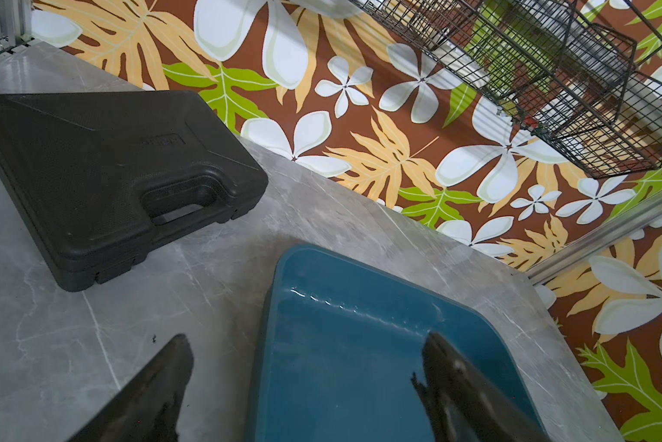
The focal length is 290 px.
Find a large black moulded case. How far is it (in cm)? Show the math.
Position in the image: (102, 160)
Edge pixels: (14, 203), (210, 109)
Size in the image = √((210 - 14)² + (203 - 109)²) = 217 px
True size ≈ 22.7 cm
Distance from the camera = focal length · true size / size in the image = 290 · 22.7 / 217 = 30.3 cm
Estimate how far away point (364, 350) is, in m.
0.358
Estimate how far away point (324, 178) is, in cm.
57.5
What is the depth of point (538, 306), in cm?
68.3
